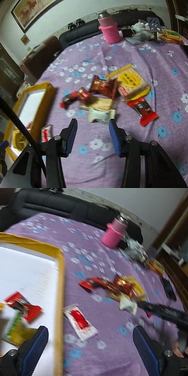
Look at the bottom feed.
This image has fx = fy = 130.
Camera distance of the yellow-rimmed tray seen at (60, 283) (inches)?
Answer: 9.2
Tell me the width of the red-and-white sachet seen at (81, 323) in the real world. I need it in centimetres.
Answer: 3.0
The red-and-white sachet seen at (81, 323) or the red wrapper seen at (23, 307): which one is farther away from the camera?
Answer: red-and-white sachet
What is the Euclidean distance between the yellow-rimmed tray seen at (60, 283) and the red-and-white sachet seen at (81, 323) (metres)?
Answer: 0.086
